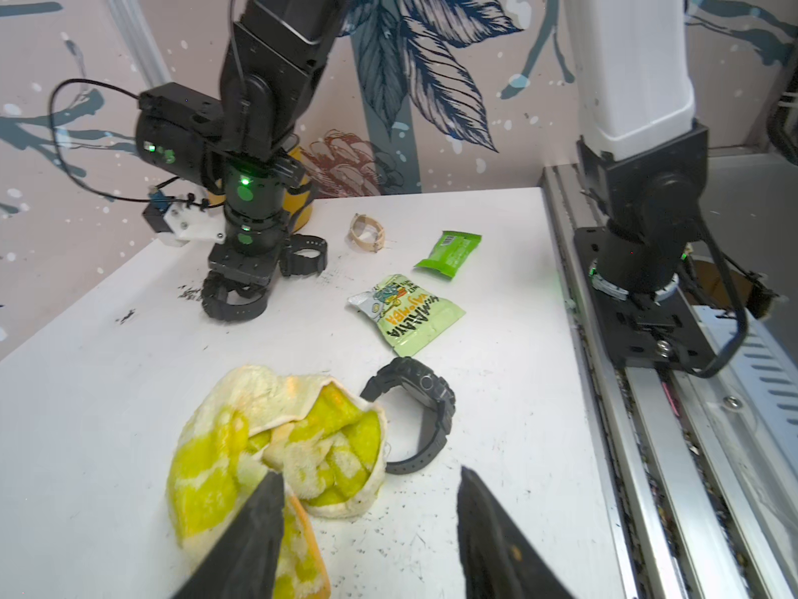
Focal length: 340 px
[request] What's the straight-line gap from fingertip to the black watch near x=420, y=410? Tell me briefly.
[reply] 8.0 in in a straight line.
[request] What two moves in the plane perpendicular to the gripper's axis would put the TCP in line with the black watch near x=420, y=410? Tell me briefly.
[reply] The gripper should go 1.8 in right and 5.0 in down.
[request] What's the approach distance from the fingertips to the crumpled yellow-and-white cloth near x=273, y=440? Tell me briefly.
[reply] Something like 3.4 in.
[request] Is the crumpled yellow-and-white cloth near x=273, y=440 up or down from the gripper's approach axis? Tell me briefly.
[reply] Move down.
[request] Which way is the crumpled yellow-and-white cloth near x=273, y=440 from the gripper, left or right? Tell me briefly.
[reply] Confirmed: left.
